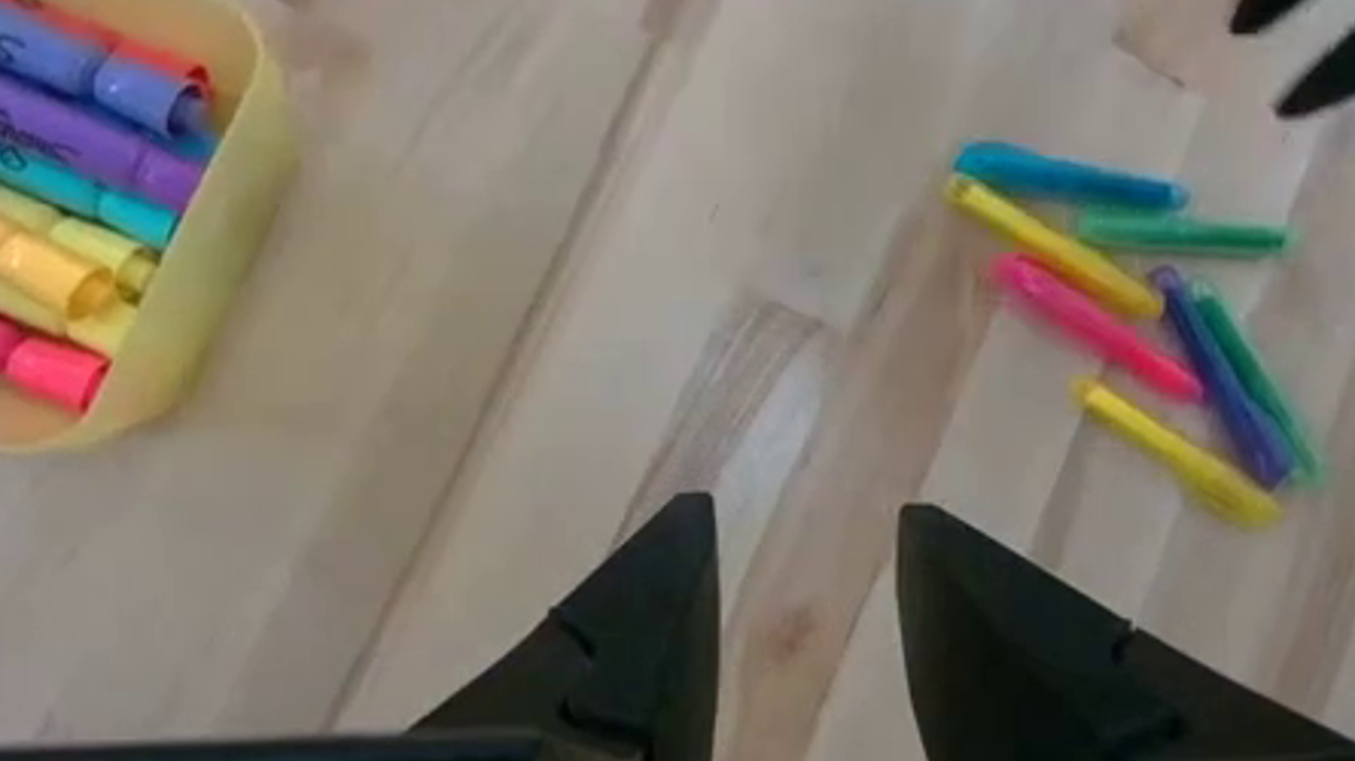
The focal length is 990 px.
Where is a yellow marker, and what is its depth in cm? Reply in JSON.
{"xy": [1064, 254], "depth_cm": 34.2}
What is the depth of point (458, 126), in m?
0.323
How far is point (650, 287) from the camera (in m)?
0.327
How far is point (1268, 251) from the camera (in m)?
0.359
